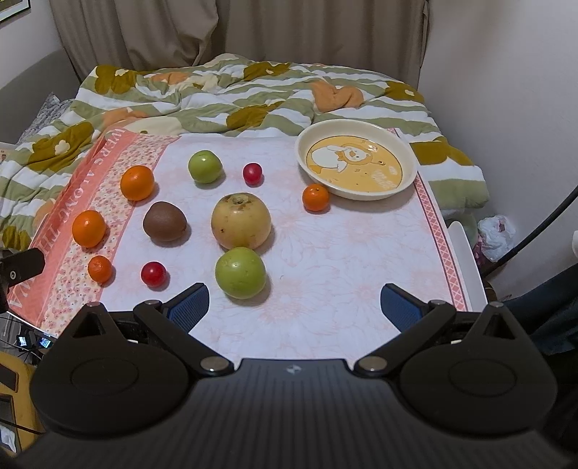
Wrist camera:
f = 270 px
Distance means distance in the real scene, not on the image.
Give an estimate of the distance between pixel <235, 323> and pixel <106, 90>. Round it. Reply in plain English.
About 122 centimeters, straight-line.
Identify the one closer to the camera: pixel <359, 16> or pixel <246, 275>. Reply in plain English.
It looks like pixel <246, 275> is nearer.
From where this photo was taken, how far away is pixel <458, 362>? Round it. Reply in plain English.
I'd estimate 5 centimeters.
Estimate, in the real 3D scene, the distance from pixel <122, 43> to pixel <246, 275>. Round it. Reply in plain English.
About 165 centimeters apart.
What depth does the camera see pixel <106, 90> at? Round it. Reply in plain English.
I'd estimate 90 centimeters.
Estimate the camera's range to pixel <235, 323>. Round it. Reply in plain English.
27 centimeters.
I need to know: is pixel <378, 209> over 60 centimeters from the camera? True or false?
False.
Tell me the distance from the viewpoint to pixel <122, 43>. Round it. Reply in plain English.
It's about 107 centimeters away.
